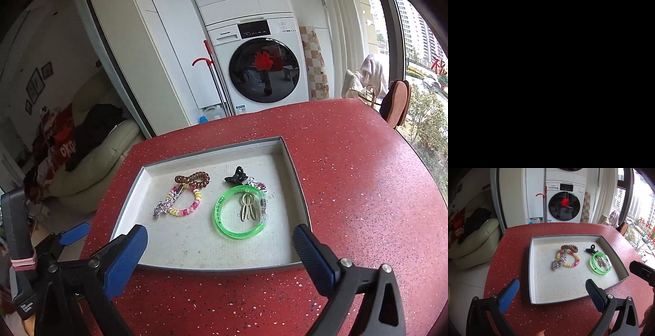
From the viewpoint of this photo, the red-handled mop near <545, 200> is 77.9 cm away.
When the beige clip near <600, 261> and the red table near <510, 248> are compared by distance to the camera, the closer is the beige clip.
By my estimate, the spot at pixel <613, 225> is 71.7 cm from the camera.
The camera depth at the washing machine near <564, 205> is 100.8 cm.
